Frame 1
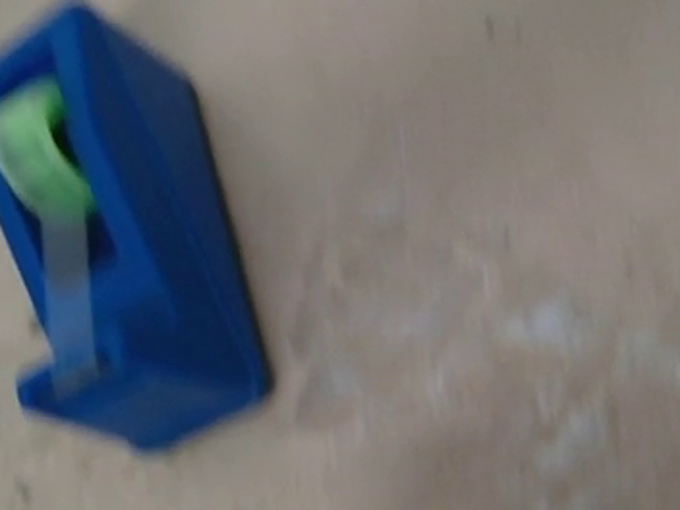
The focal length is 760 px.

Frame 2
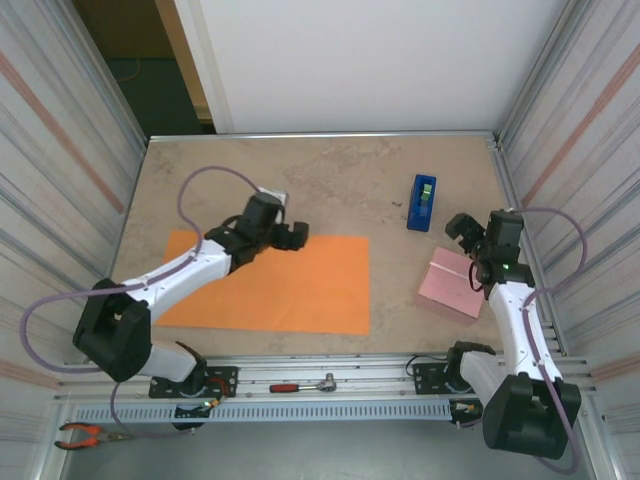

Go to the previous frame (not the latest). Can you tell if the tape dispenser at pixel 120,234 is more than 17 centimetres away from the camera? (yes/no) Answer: Yes.
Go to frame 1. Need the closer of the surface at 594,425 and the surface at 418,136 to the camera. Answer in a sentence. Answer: The surface at 594,425 is closer to the camera.
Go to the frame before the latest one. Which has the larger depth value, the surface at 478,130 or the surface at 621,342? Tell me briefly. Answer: The surface at 478,130.
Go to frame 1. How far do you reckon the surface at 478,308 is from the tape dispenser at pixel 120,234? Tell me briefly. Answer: Estimated: 11.8 centimetres.
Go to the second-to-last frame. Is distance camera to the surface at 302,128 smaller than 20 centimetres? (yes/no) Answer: No.
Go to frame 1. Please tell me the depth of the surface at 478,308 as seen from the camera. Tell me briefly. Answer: 24.4 centimetres.
